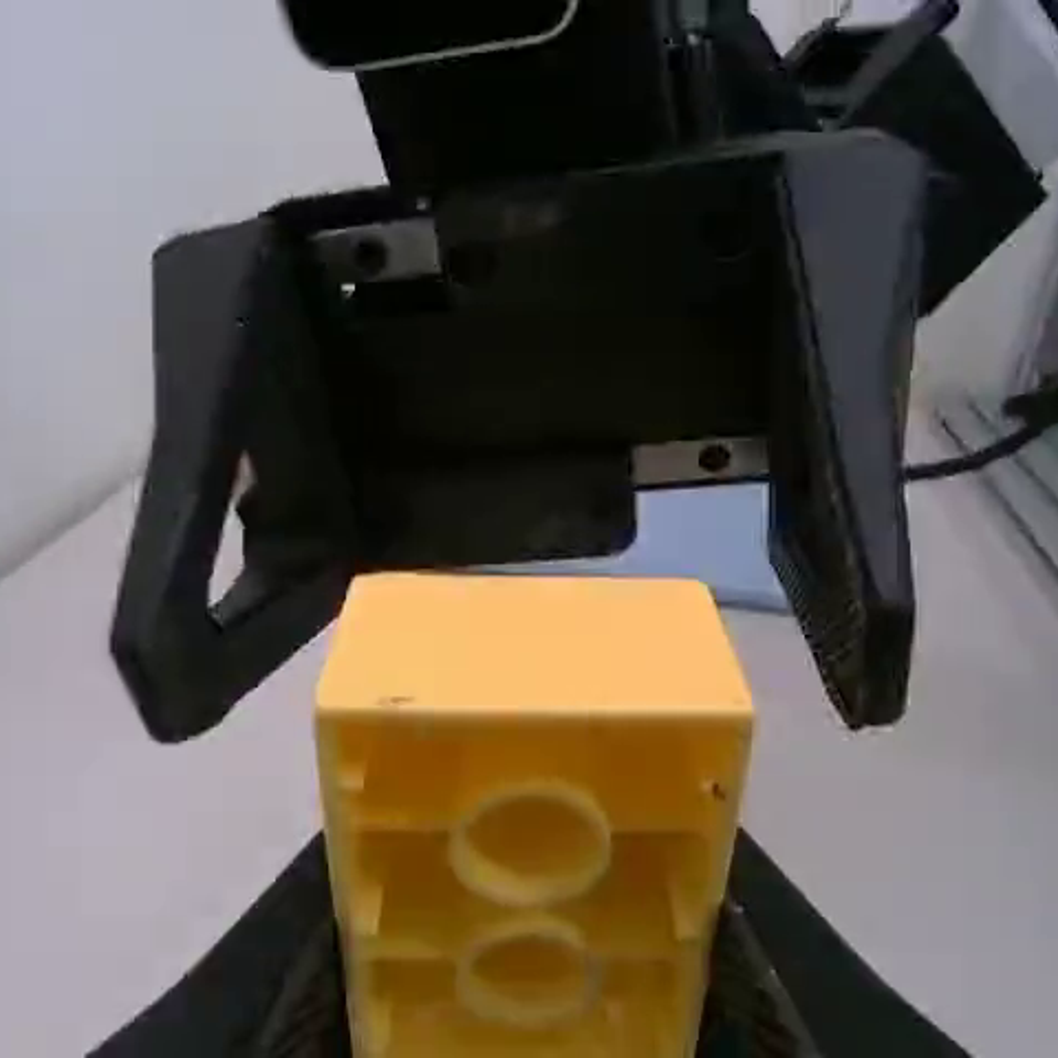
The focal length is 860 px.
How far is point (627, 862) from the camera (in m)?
0.071
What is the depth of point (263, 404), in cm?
13.1
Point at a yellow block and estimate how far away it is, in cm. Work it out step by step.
Pixel: (532, 750)
Edges: (322, 816), (739, 816)
Apparent size = 739 - 322 = 417 px
Physical size: about 3.3 cm
Depth = focal length * physical size / apparent size = 860 * 3.3 / 417 = 6.8 cm
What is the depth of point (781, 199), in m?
0.121
